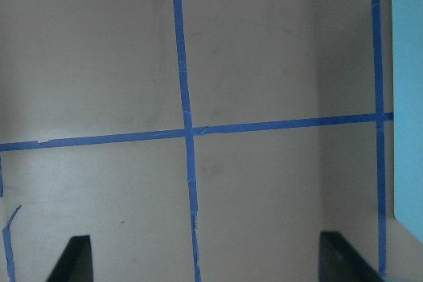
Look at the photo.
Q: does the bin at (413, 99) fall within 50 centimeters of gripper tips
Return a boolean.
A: true
